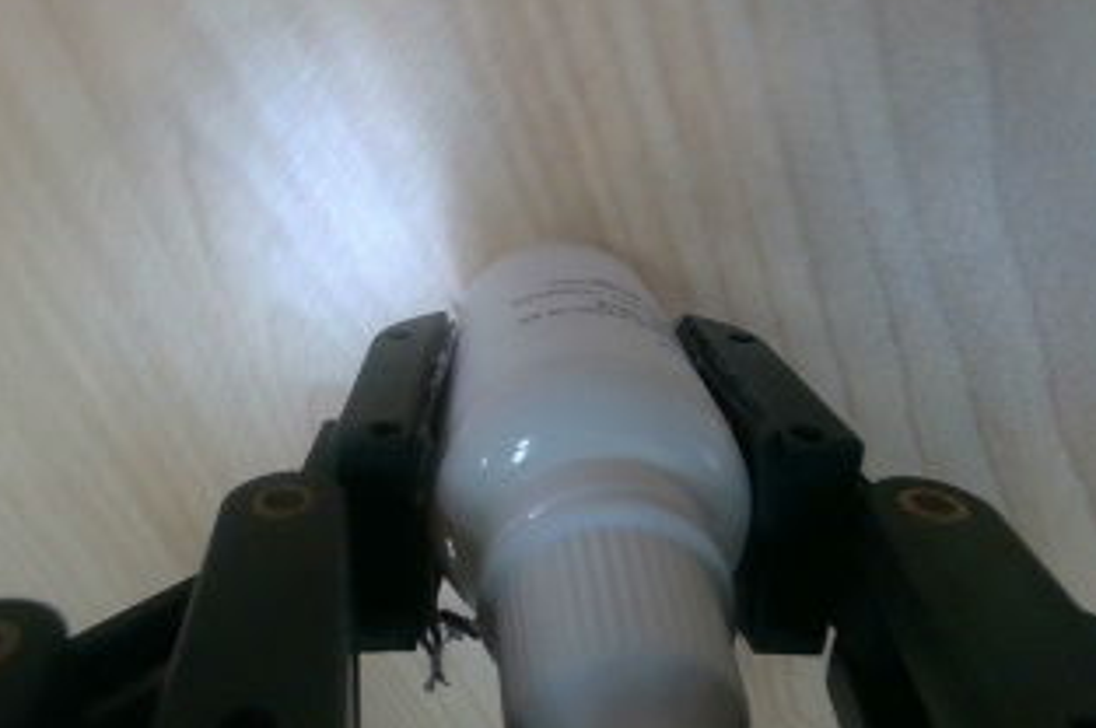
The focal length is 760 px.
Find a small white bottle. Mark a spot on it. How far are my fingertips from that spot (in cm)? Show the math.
Where the fingertips would meet: pixel (545, 390), depth ≈ 11.2 cm
Small white bottle: pixel (593, 481), depth ≈ 6.8 cm
Forward = object depth − fingertip depth = 6.8 − 11.2 = -4.4 cm
Right of the fingertips ≈ 0.1 cm
Down from the fingertips ≈ 0.6 cm
Total distance = √(forward² + right² + down²) = √((-4.4)² + 0.1² + 0.6²) = 4.4 cm
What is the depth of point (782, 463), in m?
0.073
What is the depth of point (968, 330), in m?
0.122
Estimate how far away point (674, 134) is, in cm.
11.5
